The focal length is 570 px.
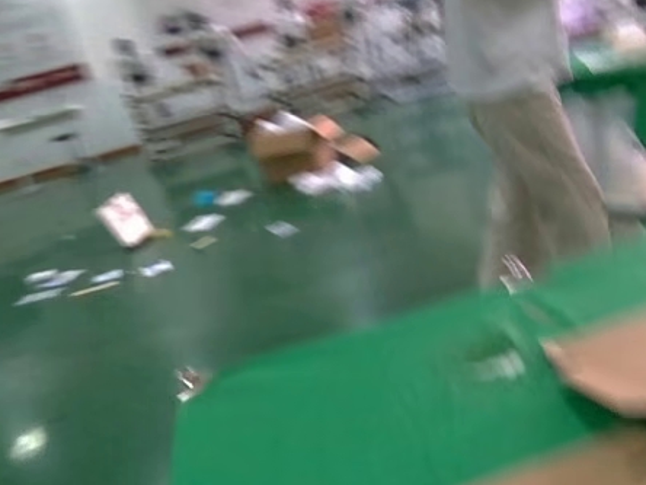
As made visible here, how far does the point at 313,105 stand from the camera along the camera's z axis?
7.45 m

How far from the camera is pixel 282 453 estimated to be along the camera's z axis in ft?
2.14

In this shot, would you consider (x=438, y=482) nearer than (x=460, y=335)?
Yes

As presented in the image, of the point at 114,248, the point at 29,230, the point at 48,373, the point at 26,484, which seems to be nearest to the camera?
the point at 26,484

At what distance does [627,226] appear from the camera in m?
2.58

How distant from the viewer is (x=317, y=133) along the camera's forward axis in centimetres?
456.4

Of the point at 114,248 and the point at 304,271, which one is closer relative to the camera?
the point at 304,271

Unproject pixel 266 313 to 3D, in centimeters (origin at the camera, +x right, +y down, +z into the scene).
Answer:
(-27.1, 34.9, 279.1)

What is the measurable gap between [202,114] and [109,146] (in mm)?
1370

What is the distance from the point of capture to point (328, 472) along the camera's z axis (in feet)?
1.99

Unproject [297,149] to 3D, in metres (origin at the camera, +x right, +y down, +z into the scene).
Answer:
(-0.195, -0.727, 4.553)

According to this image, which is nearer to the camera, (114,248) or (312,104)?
(114,248)

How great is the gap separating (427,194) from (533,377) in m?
3.17

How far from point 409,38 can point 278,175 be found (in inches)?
147.45

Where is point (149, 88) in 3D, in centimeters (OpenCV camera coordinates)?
(-213.8, -189.5, 723.9)

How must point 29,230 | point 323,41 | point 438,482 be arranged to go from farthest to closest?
point 323,41 > point 29,230 > point 438,482

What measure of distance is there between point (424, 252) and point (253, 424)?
2.36 metres

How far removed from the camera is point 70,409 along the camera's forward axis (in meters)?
2.44

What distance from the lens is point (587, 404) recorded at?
60.2cm

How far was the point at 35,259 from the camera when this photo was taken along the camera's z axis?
14.888 ft

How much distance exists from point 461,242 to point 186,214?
2506 millimetres

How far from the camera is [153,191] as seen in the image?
5.71 m

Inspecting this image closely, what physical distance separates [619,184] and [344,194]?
1849mm
